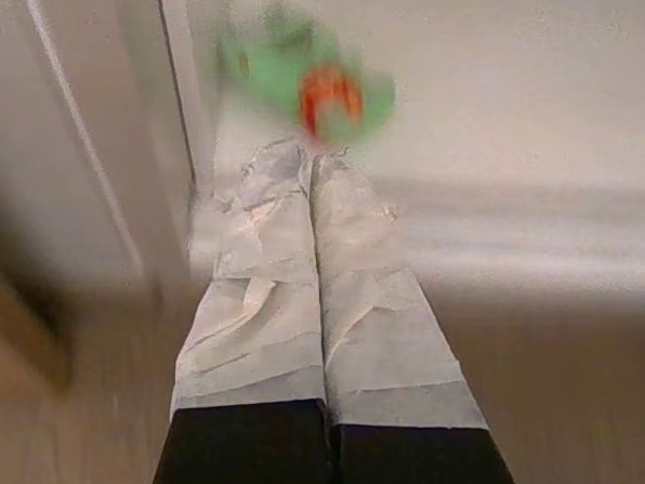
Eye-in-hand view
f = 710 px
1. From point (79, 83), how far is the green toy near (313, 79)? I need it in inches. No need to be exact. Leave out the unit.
13
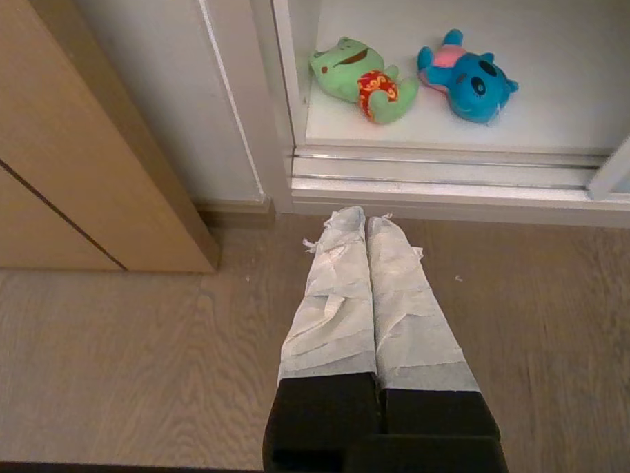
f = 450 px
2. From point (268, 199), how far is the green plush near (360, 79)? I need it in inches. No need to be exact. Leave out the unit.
10
